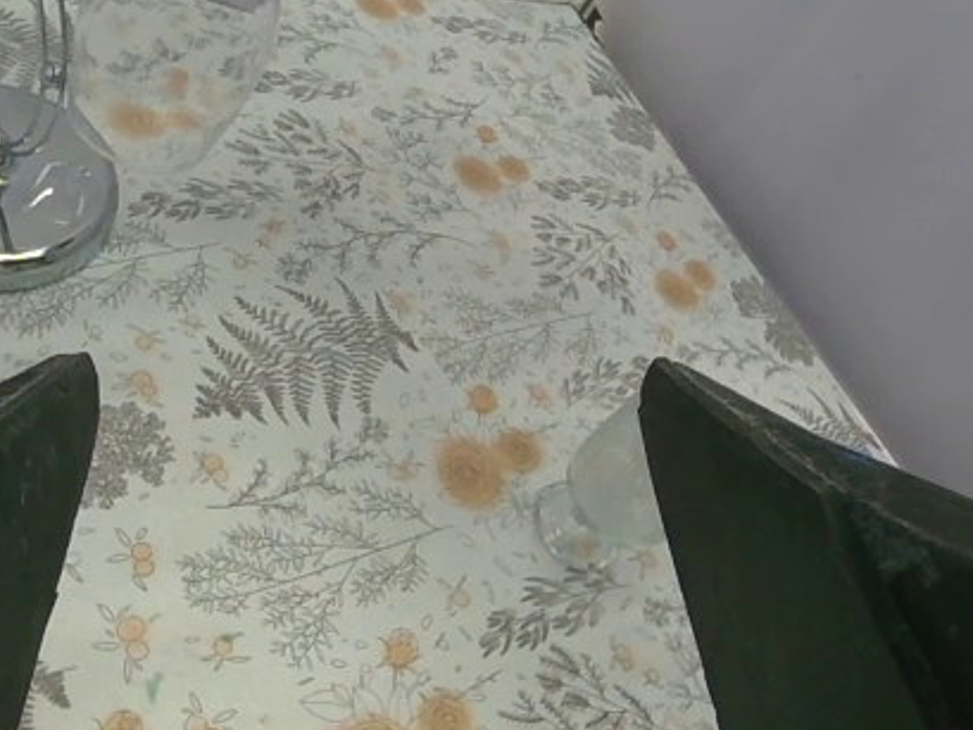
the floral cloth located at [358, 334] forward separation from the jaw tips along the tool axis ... 25.8 centimeters.
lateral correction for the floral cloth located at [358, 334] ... Left.
